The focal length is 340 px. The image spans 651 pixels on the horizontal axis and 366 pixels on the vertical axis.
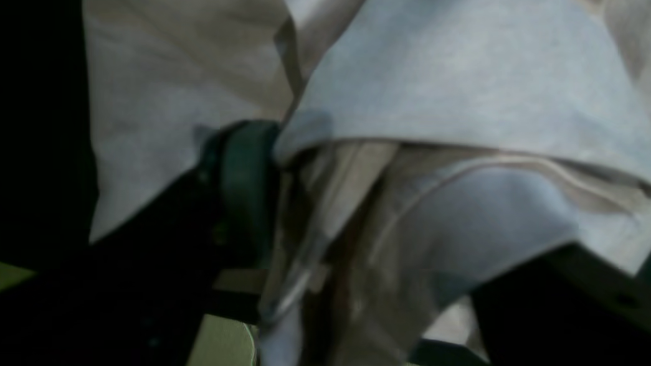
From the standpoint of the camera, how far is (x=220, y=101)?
0.465 feet

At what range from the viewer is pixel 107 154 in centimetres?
14.8

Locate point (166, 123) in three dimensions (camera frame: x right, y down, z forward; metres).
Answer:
(-0.066, -0.025, 0.144)

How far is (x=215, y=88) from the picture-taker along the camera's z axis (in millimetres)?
140

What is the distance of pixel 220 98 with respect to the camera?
0.14m

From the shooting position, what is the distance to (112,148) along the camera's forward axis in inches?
5.79

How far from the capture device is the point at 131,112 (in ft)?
0.47

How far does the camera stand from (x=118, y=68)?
13.6cm

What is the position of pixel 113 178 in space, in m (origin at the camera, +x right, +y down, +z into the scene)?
(-0.092, -0.002, 0.151)

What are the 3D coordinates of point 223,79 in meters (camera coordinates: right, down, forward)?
(-0.041, -0.042, 0.139)

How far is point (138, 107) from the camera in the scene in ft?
0.47

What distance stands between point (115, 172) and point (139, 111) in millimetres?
30

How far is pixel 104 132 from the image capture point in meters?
0.14
